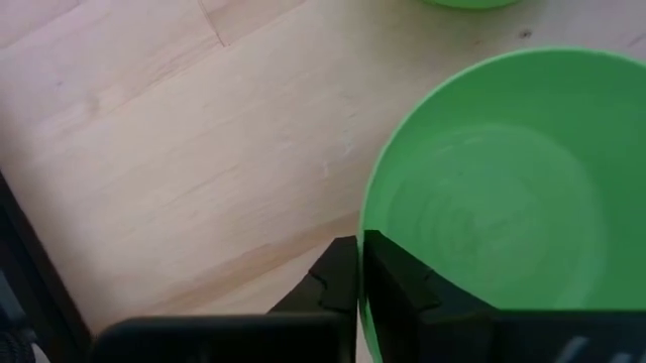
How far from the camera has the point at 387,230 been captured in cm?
12.3

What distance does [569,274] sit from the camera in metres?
0.125

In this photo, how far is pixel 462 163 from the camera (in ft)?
0.403

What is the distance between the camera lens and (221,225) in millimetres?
147

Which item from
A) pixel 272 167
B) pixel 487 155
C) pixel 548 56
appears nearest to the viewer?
pixel 548 56

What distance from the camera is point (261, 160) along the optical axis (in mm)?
143

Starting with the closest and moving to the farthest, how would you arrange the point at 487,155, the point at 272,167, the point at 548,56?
the point at 548,56
the point at 487,155
the point at 272,167

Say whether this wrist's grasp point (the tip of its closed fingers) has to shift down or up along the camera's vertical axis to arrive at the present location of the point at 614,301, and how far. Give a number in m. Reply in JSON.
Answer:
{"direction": "down", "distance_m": 0.024}

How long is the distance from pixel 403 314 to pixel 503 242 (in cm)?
8.1

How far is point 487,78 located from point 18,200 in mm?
205

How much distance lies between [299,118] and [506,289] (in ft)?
0.352

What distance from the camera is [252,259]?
0.482 ft

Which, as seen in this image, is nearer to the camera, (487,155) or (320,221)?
(487,155)

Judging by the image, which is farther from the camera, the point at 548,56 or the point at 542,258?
the point at 542,258

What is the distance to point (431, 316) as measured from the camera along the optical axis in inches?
2.14

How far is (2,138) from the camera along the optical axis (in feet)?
0.494

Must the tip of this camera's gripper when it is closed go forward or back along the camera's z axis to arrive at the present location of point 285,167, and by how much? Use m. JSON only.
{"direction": "forward", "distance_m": 0.032}

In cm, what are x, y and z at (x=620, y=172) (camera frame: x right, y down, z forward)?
(10.5, -0.4, 11.5)

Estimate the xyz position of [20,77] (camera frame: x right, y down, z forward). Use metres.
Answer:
(-0.140, -0.049, 0.148)

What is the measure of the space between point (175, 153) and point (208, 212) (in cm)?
3.1

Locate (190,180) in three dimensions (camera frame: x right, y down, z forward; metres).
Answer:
(-0.061, -0.002, 0.147)

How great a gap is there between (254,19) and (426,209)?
0.106 meters

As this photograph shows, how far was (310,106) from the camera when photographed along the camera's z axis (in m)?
0.139

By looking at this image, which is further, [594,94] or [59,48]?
[59,48]

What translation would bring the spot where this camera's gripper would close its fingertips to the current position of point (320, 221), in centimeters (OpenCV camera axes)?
(-1.2, -0.3, 3.3)

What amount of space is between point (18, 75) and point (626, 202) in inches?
10.12

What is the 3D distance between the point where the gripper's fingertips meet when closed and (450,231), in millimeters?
40
